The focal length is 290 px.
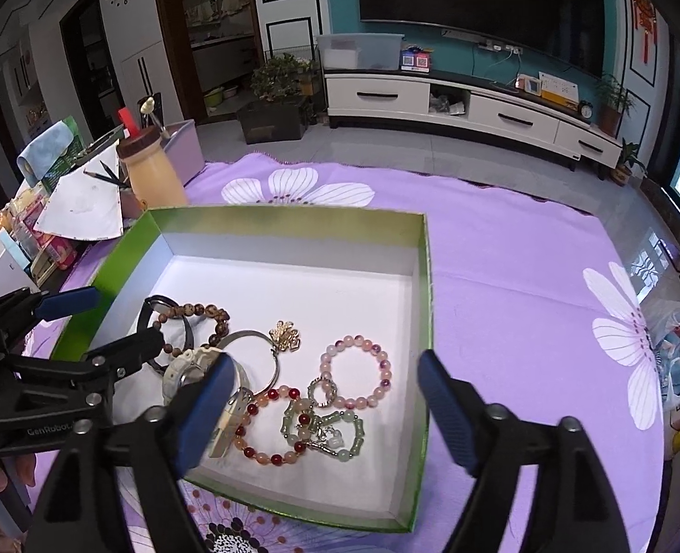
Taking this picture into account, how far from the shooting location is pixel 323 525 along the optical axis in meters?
0.09

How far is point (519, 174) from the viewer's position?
1269mm

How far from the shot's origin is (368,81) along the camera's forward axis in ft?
4.38

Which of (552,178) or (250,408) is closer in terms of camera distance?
(250,408)

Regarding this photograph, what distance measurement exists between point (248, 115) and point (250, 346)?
1699mm

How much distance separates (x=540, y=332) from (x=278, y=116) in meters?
1.69

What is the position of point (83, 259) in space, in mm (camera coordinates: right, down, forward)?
(-394, -28, 305)

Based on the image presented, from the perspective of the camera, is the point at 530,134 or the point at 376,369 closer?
the point at 376,369

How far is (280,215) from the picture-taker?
23.2cm

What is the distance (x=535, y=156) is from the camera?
140.8cm

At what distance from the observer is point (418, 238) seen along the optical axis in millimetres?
225

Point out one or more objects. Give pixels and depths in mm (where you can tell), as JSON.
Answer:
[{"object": "pink bead bracelet", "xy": [358, 370]}, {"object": "purple flowered cloth", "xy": [517, 275], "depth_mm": 257}, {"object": "green bead bracelet", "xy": [332, 435]}]

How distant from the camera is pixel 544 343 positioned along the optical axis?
205 millimetres

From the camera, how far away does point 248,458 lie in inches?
6.36

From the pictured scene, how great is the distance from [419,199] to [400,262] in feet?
0.46

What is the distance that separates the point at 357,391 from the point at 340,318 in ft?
0.21

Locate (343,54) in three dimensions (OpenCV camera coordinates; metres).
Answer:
(0.033, -1.258, 1.256)

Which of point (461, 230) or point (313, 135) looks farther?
point (313, 135)
